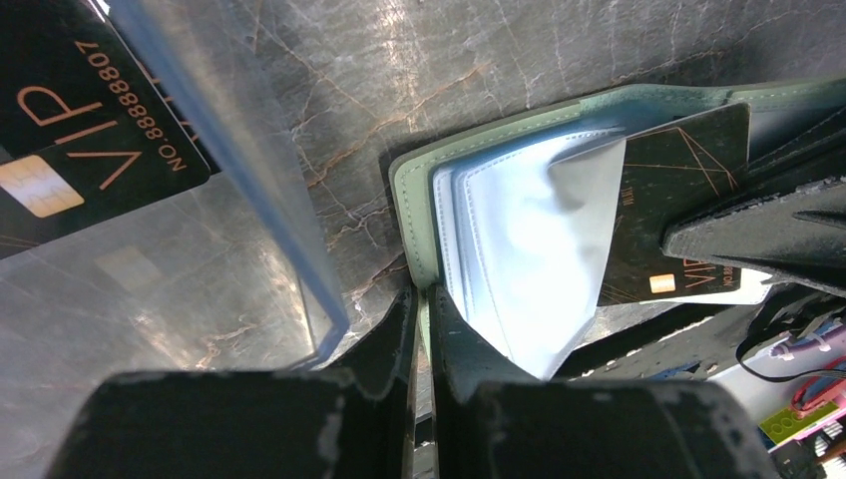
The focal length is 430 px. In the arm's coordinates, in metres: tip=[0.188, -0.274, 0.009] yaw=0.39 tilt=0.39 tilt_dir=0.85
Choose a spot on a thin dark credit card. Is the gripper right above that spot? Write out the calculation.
Thin dark credit card: at (685, 165)
Going straight down, the gripper lands at: (419, 284)
Gap right in the picture ~ 0.079 m
Gap up in the picture ~ 0.044 m
Picture right, in the arm's axes = (cos(yaw), sin(yaw)) = (cos(0.39), sin(0.39)) = (0.925, 0.380)
Picture up, in the arm's axes = (-sin(yaw), cos(yaw)) = (-0.380, 0.925)
Move = gap right * picture right + gap up * picture up = 0.079 * (0.925, 0.380) + 0.044 * (-0.380, 0.925) = (0.056, 0.071) m
Target = tip + move = (0.188, -0.274) + (0.056, 0.071) = (0.244, -0.203) m
Length of the move = sqrt(0.056**2 + 0.071**2) = 0.090 m
Lined up (within 0.02 m)? 0.090 >= 0.02, so no
